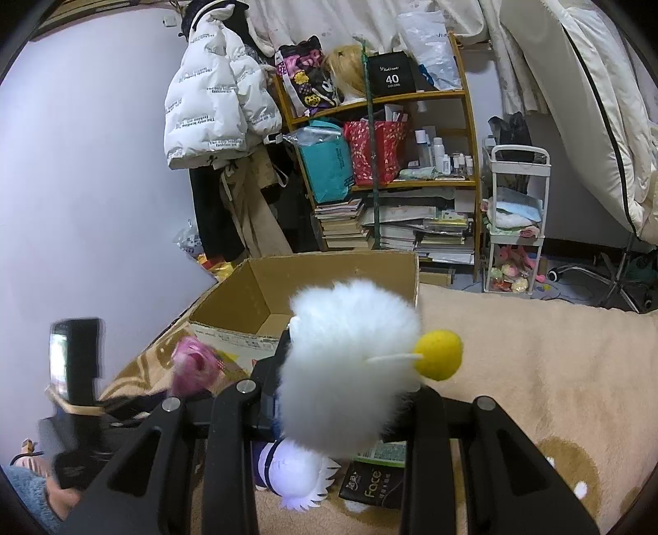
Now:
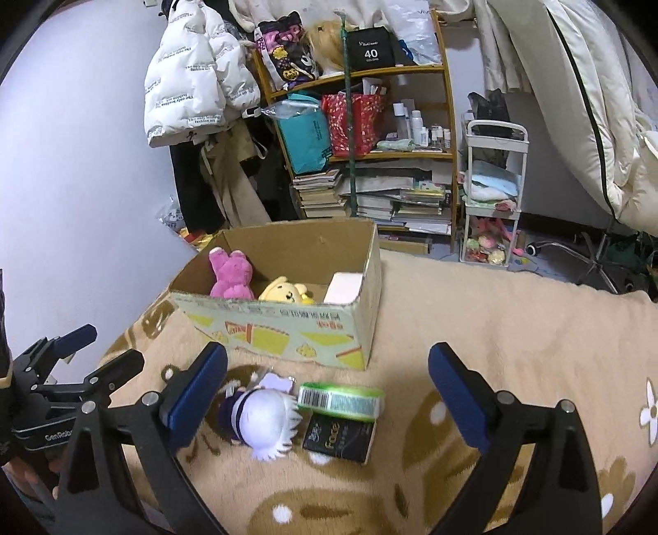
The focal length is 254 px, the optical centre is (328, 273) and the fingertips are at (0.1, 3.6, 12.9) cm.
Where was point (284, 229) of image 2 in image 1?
[317, 260]
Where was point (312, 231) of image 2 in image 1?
[348, 263]
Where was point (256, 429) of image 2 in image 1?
[288, 477]
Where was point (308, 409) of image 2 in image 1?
[348, 458]
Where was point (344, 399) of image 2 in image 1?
[391, 448]
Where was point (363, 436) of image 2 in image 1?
[403, 483]
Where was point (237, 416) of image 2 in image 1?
[265, 464]
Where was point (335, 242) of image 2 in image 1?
[373, 275]
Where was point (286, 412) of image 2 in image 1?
[324, 461]
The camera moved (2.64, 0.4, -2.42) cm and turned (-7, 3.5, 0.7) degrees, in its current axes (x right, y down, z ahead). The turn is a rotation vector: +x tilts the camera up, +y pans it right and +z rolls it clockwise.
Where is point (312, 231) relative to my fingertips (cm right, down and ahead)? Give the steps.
Match in image 1: (348, 263)
Lens distortion: small
With the camera's turn undone = (348, 263) rotated by (7, -3.5, -0.7) degrees = (332, 232)
Parallax in x = 332 - 312 = 20 px
Pixels from centre = 332 - 328 = 4 px
Depth = (focal length * move right - pixels from centre * move ahead) / parallax = (254 * 2.64 - 4 * (-2.42)) / 20 = (670.56 - (-9.68)) / 20 = 680.24 / 20 = 34.0 cm
Right of the camera = (x - centre x) * depth / focal length = (312 - 328) * 34.0 / 254 = -2.1 cm
Down from the camera = (y - centre y) * depth / focal length = (231 - 273) * 34.0 / 254 = -5.6 cm
Offset = (right, down, depth) - fingertips = (-2.1, -5.6, 34.0) - (0.1, 3.6, 12.9) = (-2.2, -9.2, 21.1) cm
If I closed now, would that point be between the fingertips? no
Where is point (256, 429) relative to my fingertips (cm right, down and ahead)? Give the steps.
Match in image 1: (288, 477)
Lens distortion: too large to triangulate
Depth ~ 19.6 cm
Right of the camera ~ -6.6 cm
Down from the camera ~ 14.4 cm
Offset = (right, down, depth) - fingertips = (-6.6, 14.4, 19.6) - (0.1, 3.6, 12.9) = (-6.7, 10.8, 6.7) cm
If I closed now, would that point be between the fingertips? no
